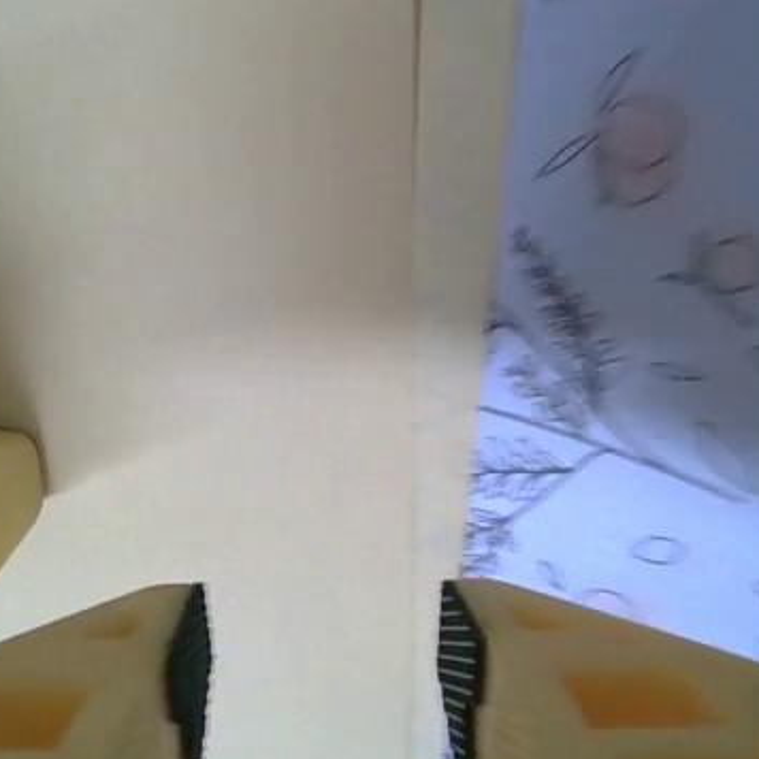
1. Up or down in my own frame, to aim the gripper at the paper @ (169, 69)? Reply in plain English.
In the gripper's own frame, the vertical direction toward the paper @ (169, 69) is up.
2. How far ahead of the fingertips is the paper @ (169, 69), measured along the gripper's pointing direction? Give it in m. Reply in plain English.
Only counting the approach direction, the paper @ (169, 69) is forward of the fingertip plane by 0.06 m.
